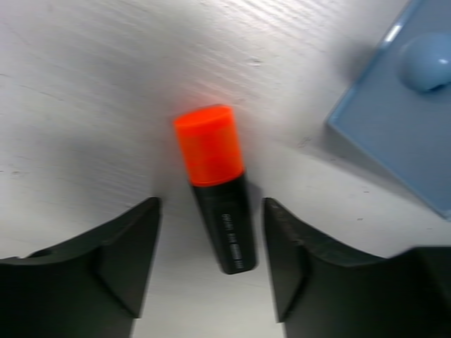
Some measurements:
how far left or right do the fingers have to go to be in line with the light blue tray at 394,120 0.070 meters to the right.
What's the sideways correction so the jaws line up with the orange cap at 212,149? 0.002 meters to the right.
